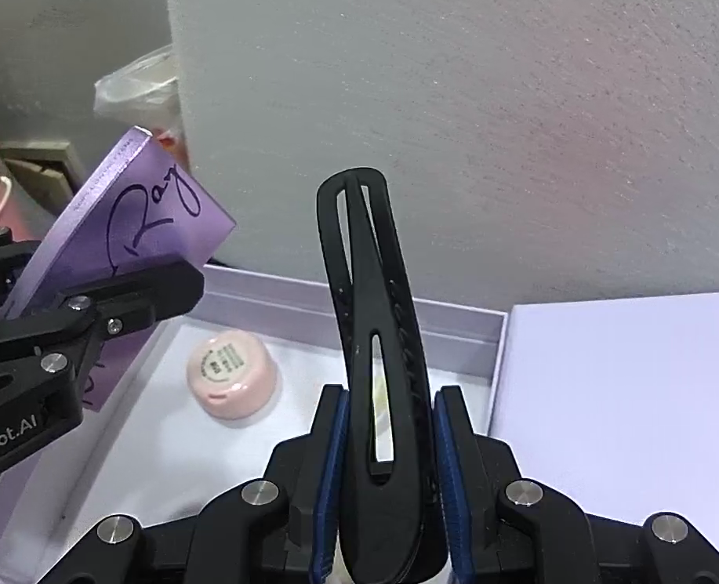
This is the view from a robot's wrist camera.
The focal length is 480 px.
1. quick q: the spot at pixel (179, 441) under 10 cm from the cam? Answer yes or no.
No
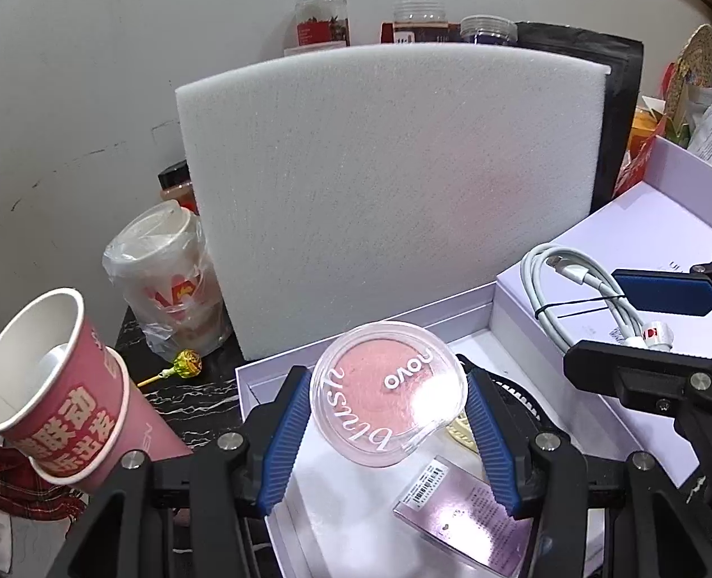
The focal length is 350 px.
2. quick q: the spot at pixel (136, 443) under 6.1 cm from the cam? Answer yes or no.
No
